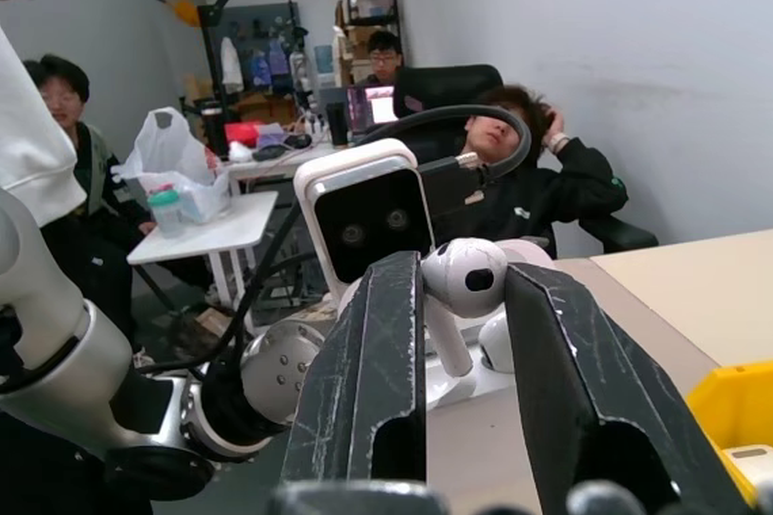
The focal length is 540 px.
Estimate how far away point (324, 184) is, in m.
0.189
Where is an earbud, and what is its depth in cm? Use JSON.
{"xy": [464, 271], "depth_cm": 9.8}
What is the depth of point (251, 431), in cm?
31.0
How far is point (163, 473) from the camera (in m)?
0.303
